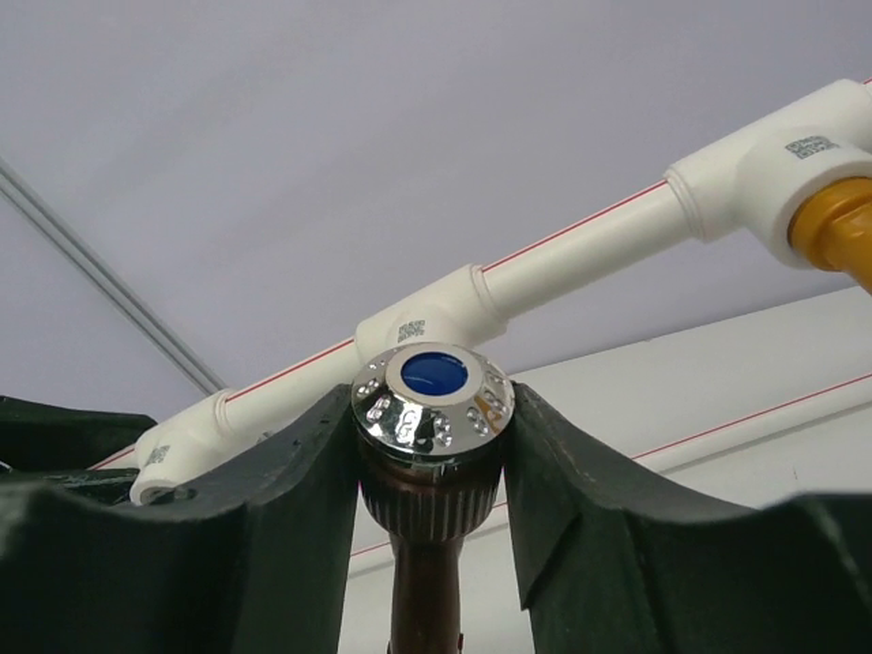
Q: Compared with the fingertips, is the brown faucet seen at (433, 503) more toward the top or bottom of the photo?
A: Bottom.
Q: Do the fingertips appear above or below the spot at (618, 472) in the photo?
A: Above.
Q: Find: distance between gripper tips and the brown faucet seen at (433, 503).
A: 3.6 centimeters.
